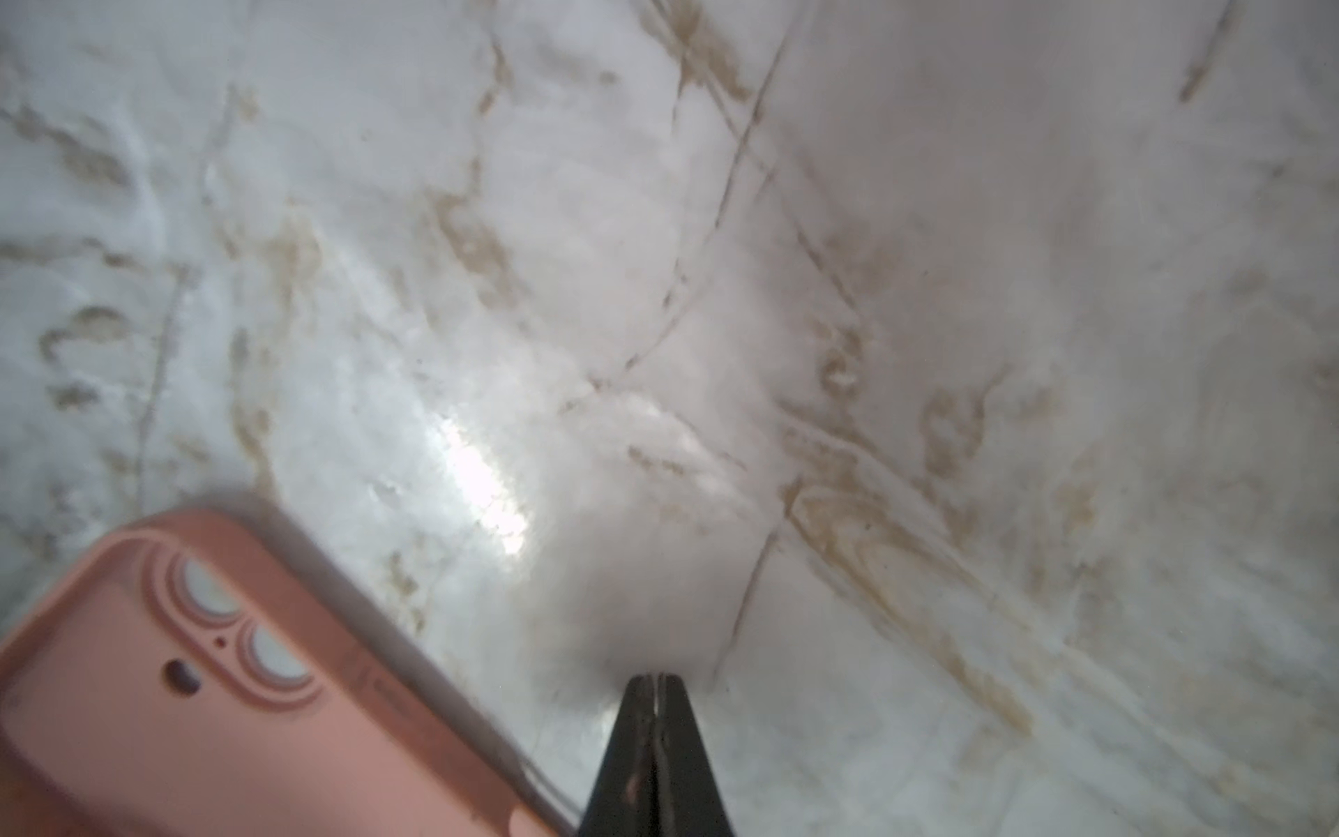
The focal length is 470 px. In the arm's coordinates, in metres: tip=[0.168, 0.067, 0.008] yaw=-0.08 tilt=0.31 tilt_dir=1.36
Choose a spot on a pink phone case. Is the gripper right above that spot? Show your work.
Pink phone case: at (155, 739)
Going straight down, the gripper lands at: (655, 690)
Gap right in the picture ≈ -0.102 m
Gap up in the picture ≈ -0.006 m
Picture right, in the arm's axes = (cos(yaw), sin(yaw)) = (cos(-0.08), sin(-0.08)) = (0.997, -0.080)
Picture up, in the arm's axes = (-sin(yaw), cos(yaw)) = (0.080, 0.997)
Move = gap right · picture right + gap up · picture up = -0.102 · (0.997, -0.080) + (-0.006) · (0.080, 0.997) = (-0.102, 0.002) m
Goal = tip + move = (0.168, 0.067) + (-0.102, 0.002) = (0.066, 0.069) m
Distance to move = √((-0.102)² + 0.002²) = 0.102 m
Lined up (within 0.02 m)? 0.102 ≥ 0.02, so no
